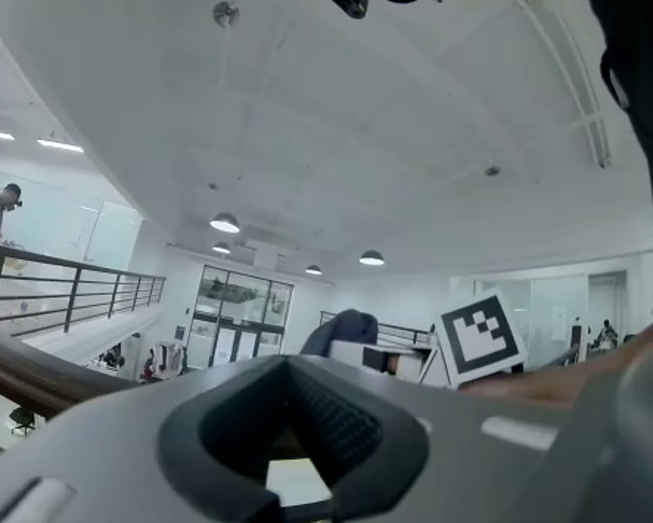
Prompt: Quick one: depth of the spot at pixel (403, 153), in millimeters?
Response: 3077 millimeters.

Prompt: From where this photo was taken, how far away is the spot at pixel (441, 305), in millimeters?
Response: 4652 millimeters.

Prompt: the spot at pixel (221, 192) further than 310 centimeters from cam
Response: Yep.

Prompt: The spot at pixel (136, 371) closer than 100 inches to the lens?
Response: Nope.

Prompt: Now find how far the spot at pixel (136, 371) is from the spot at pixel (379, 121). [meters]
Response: 8.580 meters.

